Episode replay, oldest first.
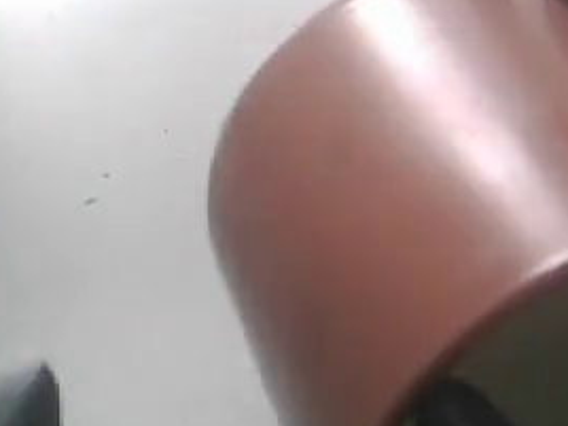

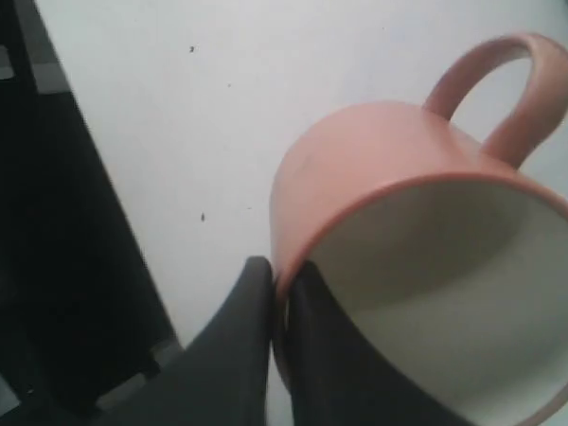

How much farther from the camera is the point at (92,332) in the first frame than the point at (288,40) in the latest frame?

12.9 cm.

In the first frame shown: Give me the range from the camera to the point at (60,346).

~40.3 cm.

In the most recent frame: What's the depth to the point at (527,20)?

~26.3 cm.

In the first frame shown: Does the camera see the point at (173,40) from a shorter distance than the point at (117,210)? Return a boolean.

False

